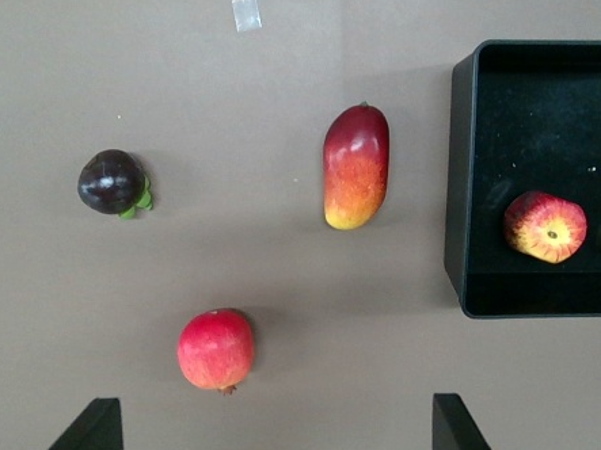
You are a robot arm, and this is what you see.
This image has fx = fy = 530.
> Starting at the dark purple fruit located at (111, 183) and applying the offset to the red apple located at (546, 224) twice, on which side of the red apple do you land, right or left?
right
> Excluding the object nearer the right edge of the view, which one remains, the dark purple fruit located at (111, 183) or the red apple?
the dark purple fruit
